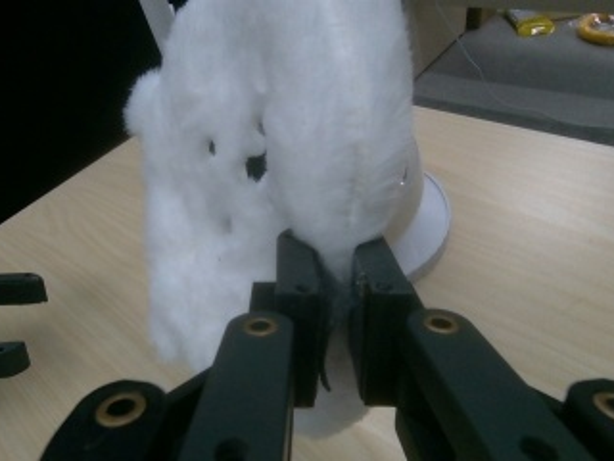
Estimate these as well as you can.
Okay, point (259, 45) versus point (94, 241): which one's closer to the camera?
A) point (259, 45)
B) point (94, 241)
A
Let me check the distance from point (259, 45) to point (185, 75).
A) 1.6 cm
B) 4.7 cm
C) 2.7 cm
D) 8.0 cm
B
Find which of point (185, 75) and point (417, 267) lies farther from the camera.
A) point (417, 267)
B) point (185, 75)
A
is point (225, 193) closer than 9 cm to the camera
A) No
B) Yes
A
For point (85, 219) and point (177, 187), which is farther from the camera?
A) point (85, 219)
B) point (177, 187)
A
